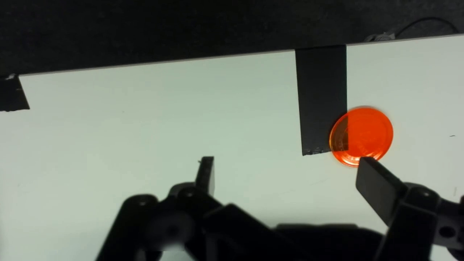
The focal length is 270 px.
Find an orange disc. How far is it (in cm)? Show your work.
Pixel: (361, 133)
Edge pixels: (329, 146), (391, 125)
Size in pixels = sqrt((391 - 329)**2 + (146 - 125)**2) = 65 px
Physical size ~ 6.9 cm
Distance = focal length * physical size / size in pixels = 270 * 6.9 / 65 = 28.7 cm
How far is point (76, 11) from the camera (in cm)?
96.4
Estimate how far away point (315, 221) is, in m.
0.322
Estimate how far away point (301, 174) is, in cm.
30.2
